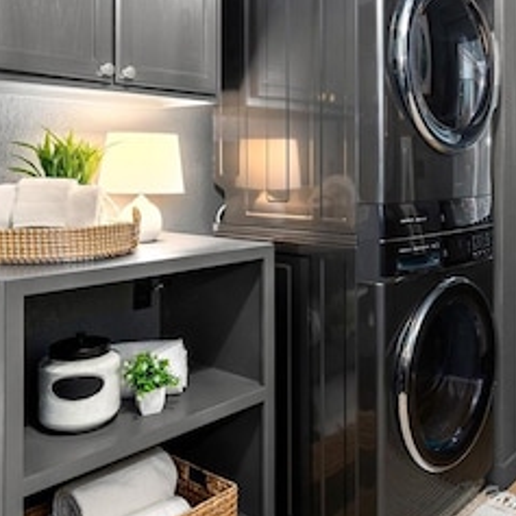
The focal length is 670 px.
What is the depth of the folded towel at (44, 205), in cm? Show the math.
Edges: (11, 227), (75, 182)
Real span ≈ 18.8 cm
Span in the image = √((75 − 11)² + (227 − 182)²) = 78 px
Distance from the camera = focal length × real span ÷ span in the image = 670 × 18.8 ÷ 78 = 161.5 cm
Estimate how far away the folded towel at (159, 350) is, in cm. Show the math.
Edges: (112, 347), (186, 348)
Real span ≈ 21.1 cm
Span in the image = √((186 − 112)² + (348 − 347)²) = 74 px
Distance from the camera = focal length × real span ÷ span in the image = 670 × 21.1 ÷ 74 = 191.0 cm
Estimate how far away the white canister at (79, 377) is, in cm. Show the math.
Edges: (79, 333), (79, 433)
Real span ≈ 24.7 cm
Span in the image = 433 − 333 = 100 px
Distance from the camera = focal length × real span ÷ span in the image = 670 × 24.7 ÷ 100 = 165.5 cm
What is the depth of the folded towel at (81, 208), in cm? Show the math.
Edges: (83, 184), (83, 227)
Real span ≈ 10.5 cm
Span in the image = 227 − 184 = 43 px
Distance from the camera = focal length × real span ÷ span in the image = 670 × 10.5 ÷ 43 = 163.6 cm
